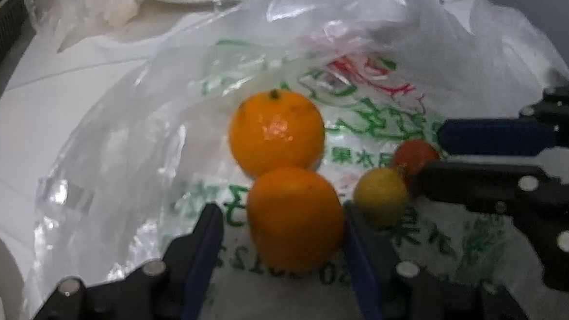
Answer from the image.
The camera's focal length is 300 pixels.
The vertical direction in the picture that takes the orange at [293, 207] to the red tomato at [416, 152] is up.
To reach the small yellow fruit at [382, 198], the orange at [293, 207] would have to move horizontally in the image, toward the right.
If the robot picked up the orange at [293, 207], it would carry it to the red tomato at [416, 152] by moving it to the right in the frame.
